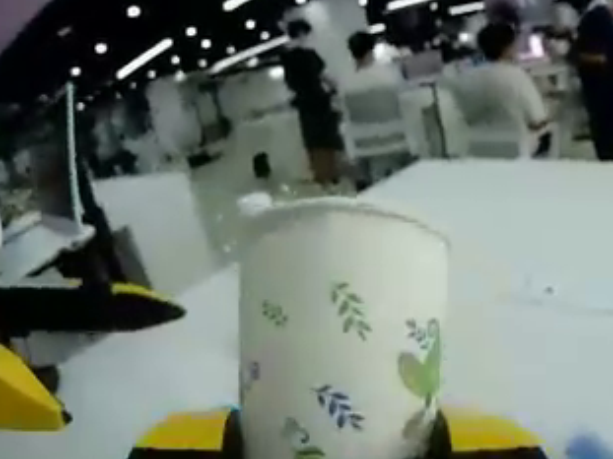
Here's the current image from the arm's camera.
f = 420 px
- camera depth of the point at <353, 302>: 0.093 metres.
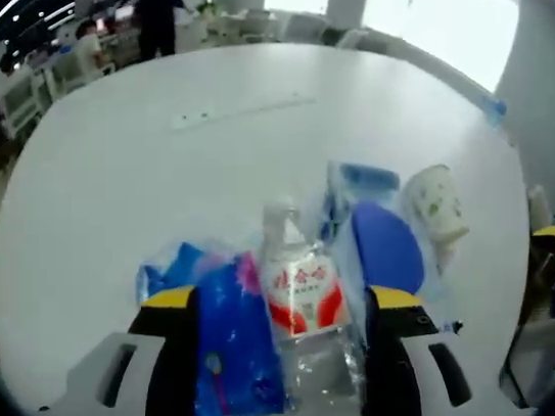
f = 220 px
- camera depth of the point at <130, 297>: 0.148 metres.
